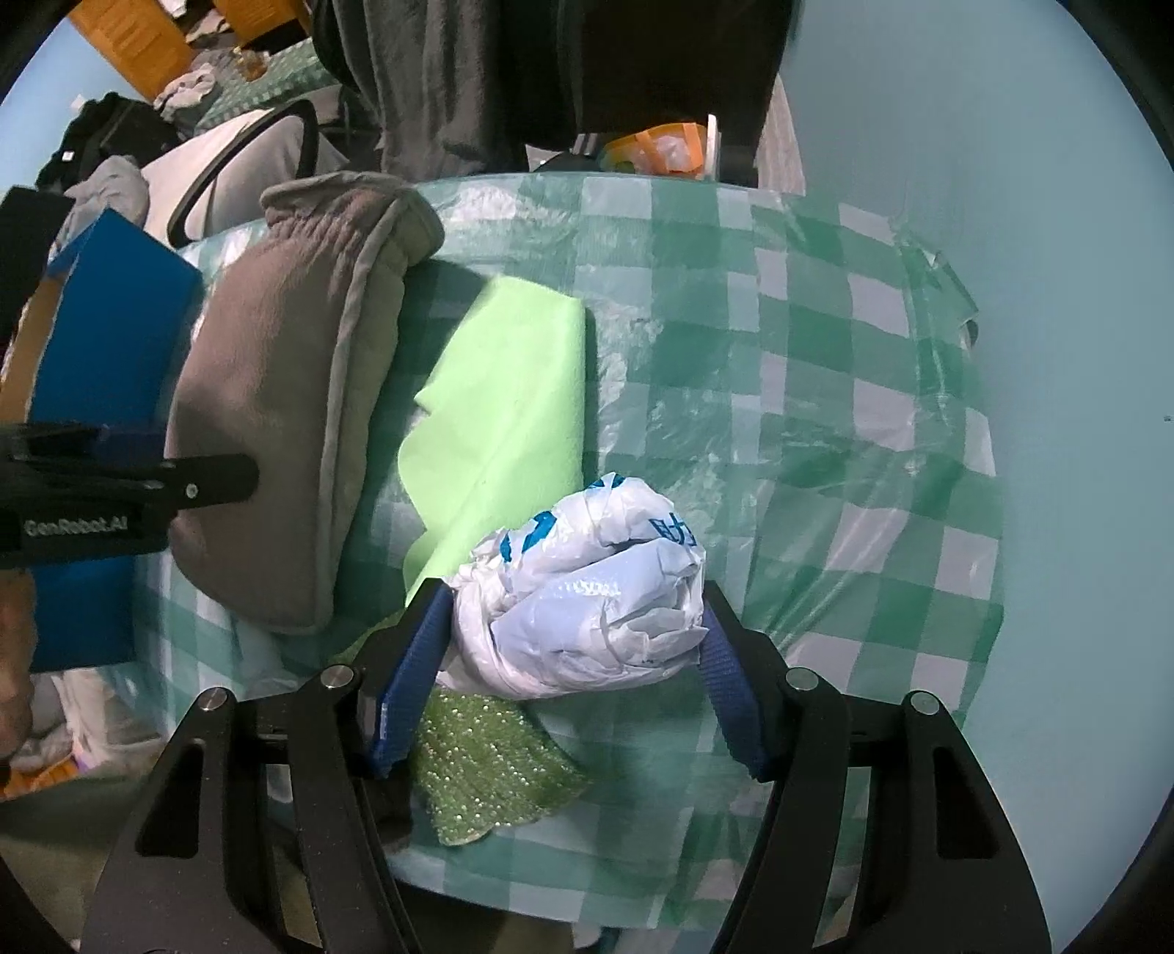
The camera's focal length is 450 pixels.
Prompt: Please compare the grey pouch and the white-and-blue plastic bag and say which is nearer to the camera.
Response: In this photo, of the grey pouch and the white-and-blue plastic bag, the one closer to the camera is the white-and-blue plastic bag.

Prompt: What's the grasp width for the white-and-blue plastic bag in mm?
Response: The width of the white-and-blue plastic bag is 62 mm.

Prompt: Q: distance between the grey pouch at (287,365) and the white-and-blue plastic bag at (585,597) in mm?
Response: The direct distance between the grey pouch at (287,365) and the white-and-blue plastic bag at (585,597) works out to 141 mm.

